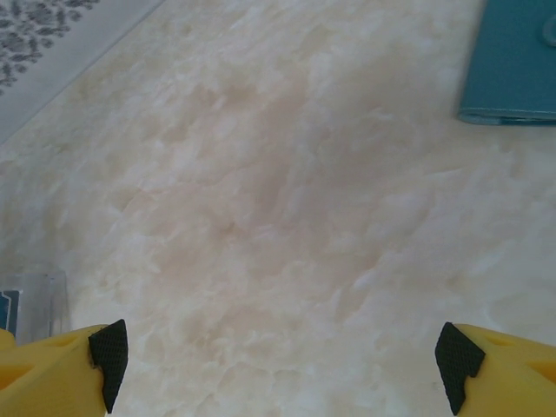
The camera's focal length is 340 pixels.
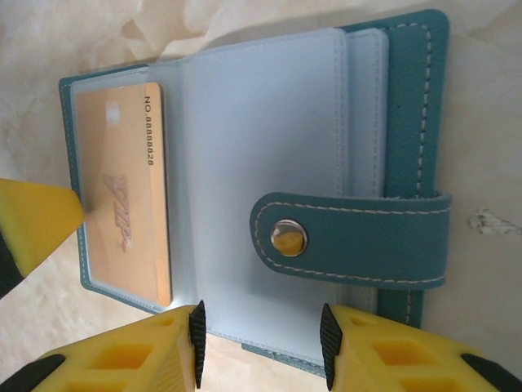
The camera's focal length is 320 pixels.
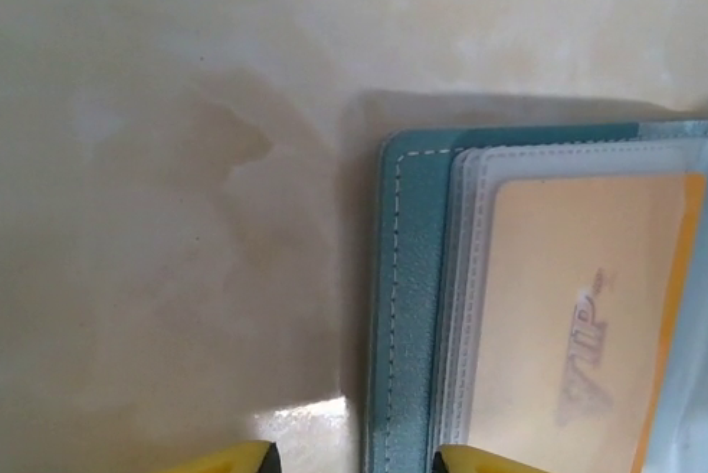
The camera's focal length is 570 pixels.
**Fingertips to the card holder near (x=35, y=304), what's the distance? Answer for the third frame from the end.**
~38.6 cm

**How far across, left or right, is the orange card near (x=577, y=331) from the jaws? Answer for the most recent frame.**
4.6 cm to the right

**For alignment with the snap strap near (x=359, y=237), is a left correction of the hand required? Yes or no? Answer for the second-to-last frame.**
no

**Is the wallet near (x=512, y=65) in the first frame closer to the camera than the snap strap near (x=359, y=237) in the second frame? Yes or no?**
no

